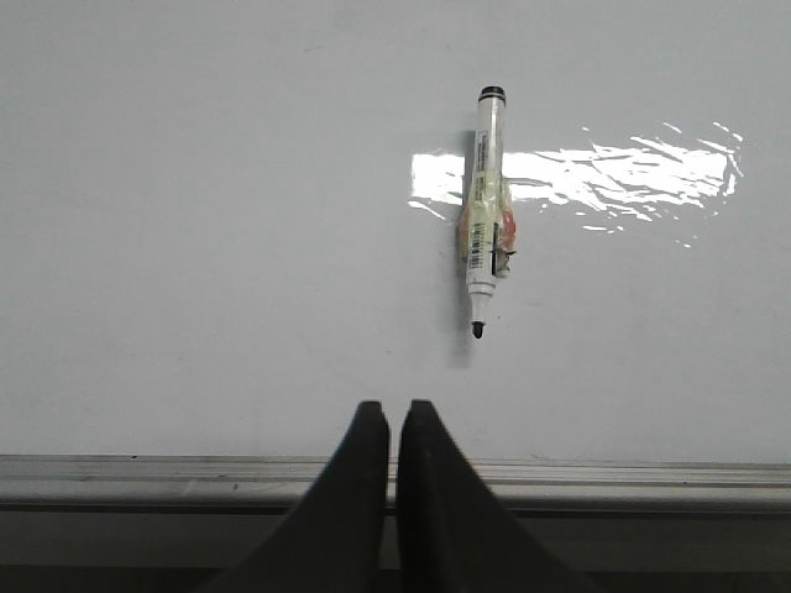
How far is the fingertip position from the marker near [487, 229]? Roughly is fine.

Roughly 20 cm

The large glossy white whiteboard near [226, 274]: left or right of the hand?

Left

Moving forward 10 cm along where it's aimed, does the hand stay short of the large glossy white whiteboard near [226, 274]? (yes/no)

Yes

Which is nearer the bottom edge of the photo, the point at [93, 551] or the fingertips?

The point at [93, 551]

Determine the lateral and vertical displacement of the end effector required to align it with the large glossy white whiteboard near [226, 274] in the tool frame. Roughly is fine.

Left 8 cm; down 4 cm

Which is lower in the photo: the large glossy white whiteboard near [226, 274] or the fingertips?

The fingertips

